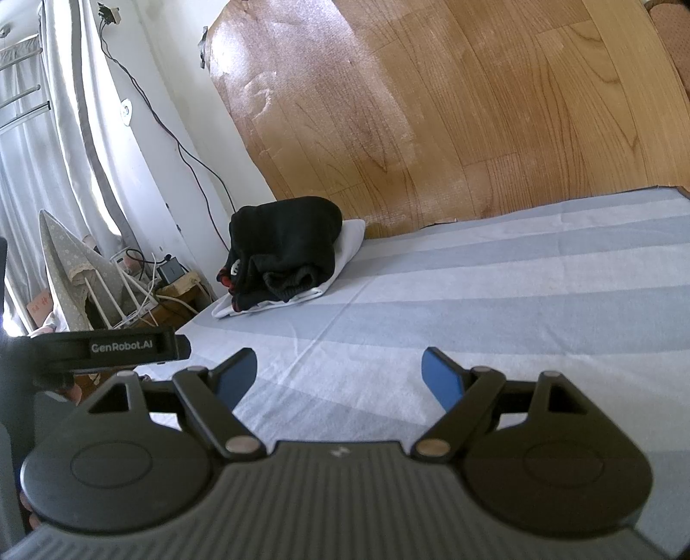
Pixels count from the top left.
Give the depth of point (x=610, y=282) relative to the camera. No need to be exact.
I'd estimate 17 cm.
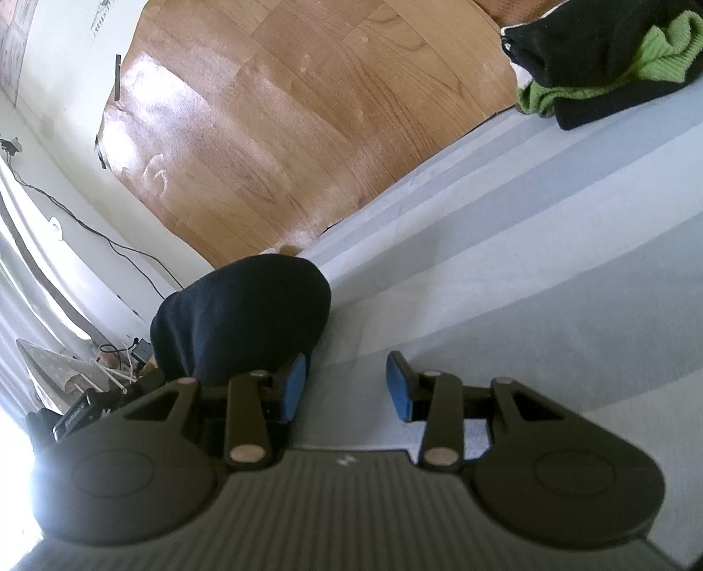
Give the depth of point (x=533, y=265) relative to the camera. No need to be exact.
I'd estimate 15 cm.
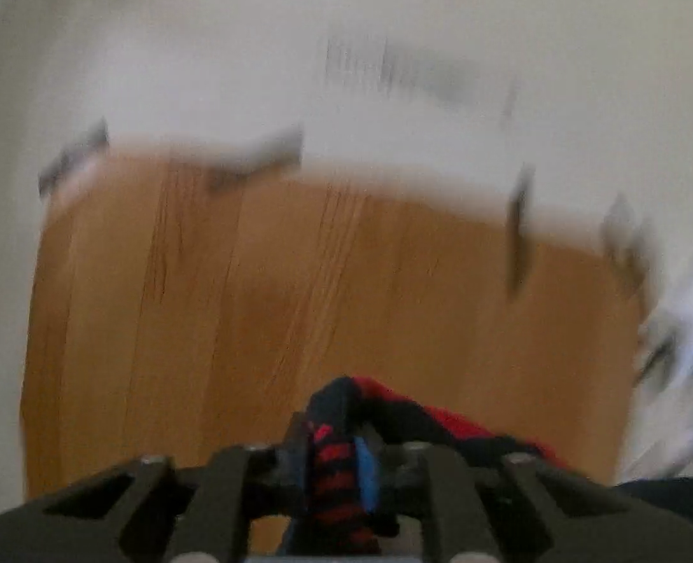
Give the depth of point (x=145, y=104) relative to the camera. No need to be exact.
I'd estimate 53 cm.
